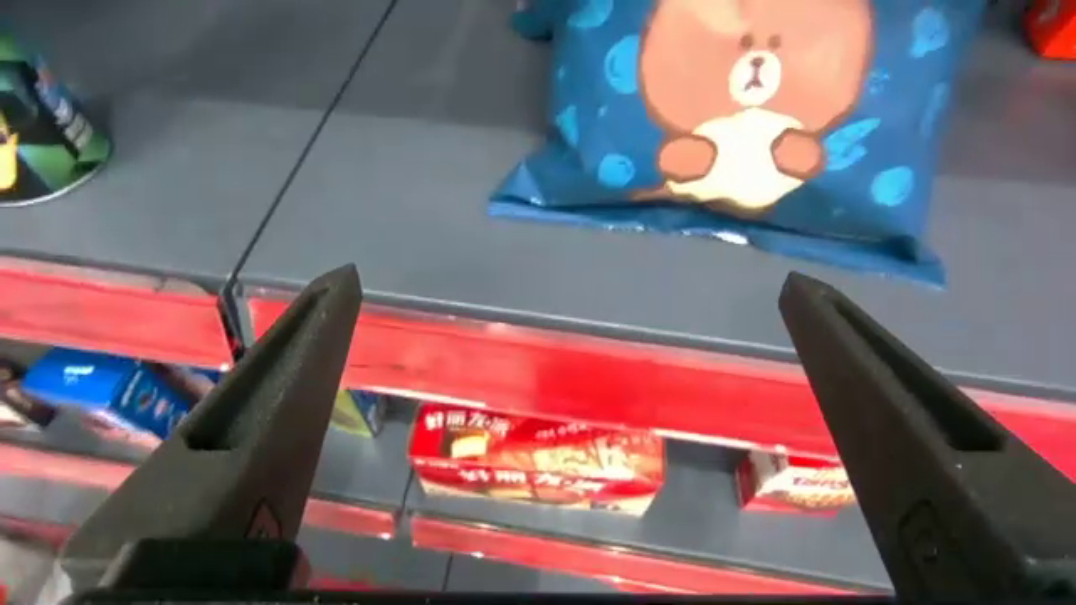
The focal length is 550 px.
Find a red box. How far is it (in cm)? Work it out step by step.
Position in the image: (538, 457)
Edge pixels: (411, 446), (663, 472)
Apparent size = √((663 − 411)² + (472 − 446)²) = 253 px
Real size ≈ 24.2 cm
Depth = focal length × real size / apparent size = 550 × 24.2 / 253 = 52.6 cm
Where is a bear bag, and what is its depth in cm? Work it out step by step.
Position in the image: (759, 101)
Edge pixels: (553, 81), (937, 139)
Apparent size = √((937 − 553)² + (139 − 81)²) = 388 px
Real size ≈ 16.0 cm
Depth = focal length × real size / apparent size = 550 × 16.0 / 388 = 22.7 cm
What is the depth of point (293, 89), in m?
0.337
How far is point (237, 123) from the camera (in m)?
0.319
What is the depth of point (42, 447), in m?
0.626
